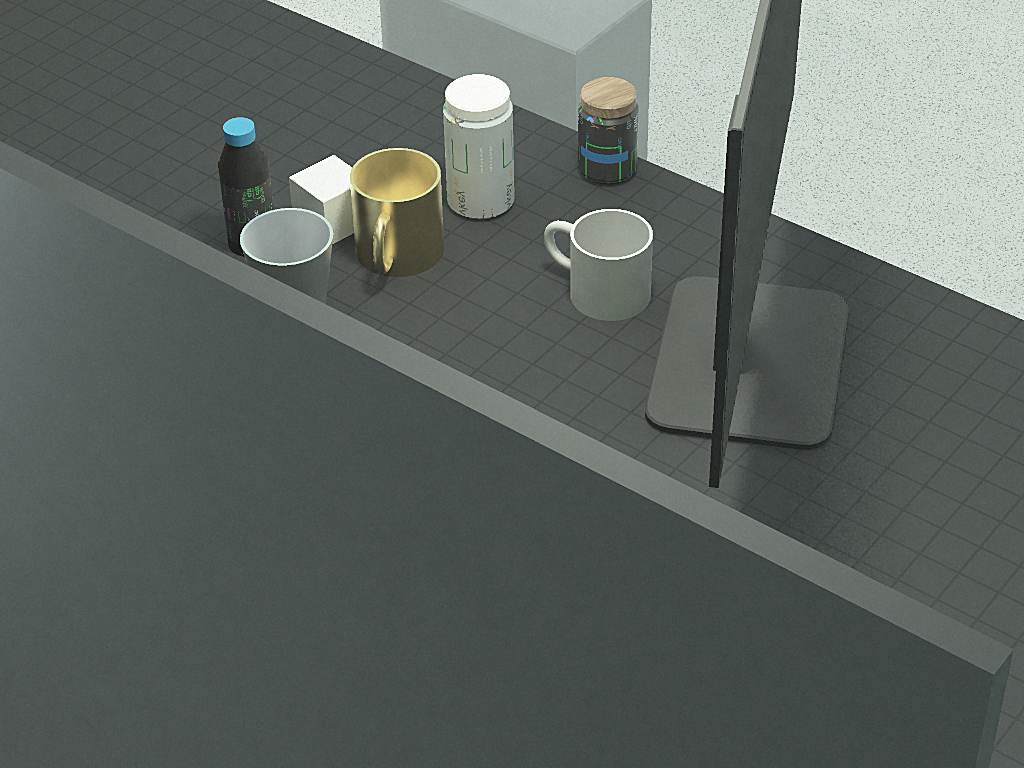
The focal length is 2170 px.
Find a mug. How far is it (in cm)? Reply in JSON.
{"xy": [394, 221], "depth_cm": 209.3}
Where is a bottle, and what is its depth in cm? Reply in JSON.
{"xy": [243, 179], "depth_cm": 210.3}
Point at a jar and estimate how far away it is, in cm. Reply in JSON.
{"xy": [479, 146], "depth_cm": 213.9}
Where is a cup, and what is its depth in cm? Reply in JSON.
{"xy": [291, 249], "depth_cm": 210.7}
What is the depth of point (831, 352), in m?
2.03
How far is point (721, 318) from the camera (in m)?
1.64
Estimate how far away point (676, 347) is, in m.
2.04
